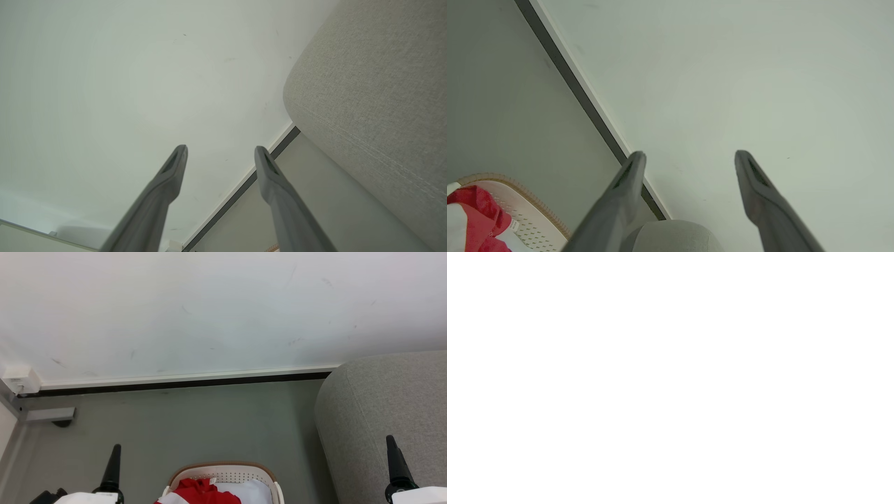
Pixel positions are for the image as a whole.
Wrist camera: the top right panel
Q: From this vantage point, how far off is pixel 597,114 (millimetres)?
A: 755 millimetres
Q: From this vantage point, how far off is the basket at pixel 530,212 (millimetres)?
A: 383 millimetres
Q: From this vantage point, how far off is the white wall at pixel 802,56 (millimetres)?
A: 558 millimetres
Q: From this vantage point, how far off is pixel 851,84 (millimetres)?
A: 569 millimetres
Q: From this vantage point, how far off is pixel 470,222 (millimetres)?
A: 265 millimetres
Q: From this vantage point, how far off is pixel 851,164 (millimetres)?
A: 693 millimetres
